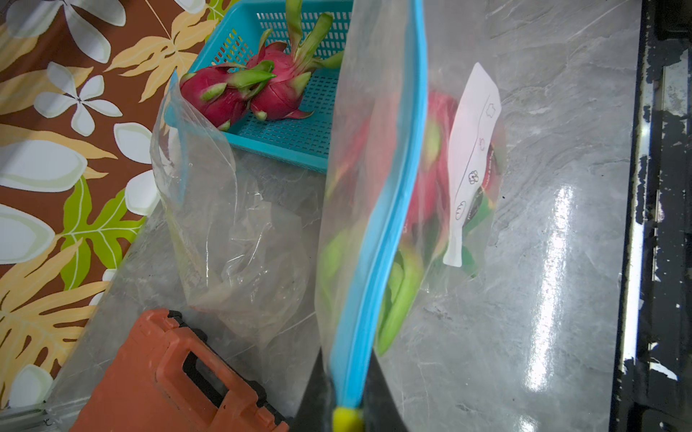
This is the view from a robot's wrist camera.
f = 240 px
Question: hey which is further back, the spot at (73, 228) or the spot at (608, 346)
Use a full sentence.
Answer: Between the spot at (73, 228) and the spot at (608, 346), the greater distance from the camera belongs to the spot at (73, 228).

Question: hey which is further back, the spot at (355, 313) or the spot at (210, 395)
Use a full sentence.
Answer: Between the spot at (355, 313) and the spot at (210, 395), the greater distance from the camera belongs to the spot at (210, 395).

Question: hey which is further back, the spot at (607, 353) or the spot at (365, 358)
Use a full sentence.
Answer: Between the spot at (607, 353) and the spot at (365, 358), the greater distance from the camera belongs to the spot at (607, 353).

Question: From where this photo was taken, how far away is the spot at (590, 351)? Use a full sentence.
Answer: The spot at (590, 351) sits 0.241 m from the camera.

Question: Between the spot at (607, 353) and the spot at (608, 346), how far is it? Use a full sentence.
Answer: Between the spot at (608, 346) and the spot at (607, 353), the distance is 0.007 m.

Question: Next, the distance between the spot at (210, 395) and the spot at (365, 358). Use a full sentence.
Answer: As the crow flies, the spot at (210, 395) to the spot at (365, 358) is 0.342 m.

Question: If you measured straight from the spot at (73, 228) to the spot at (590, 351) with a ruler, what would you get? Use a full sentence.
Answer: The distance separating the spot at (73, 228) and the spot at (590, 351) is roughly 0.743 m.

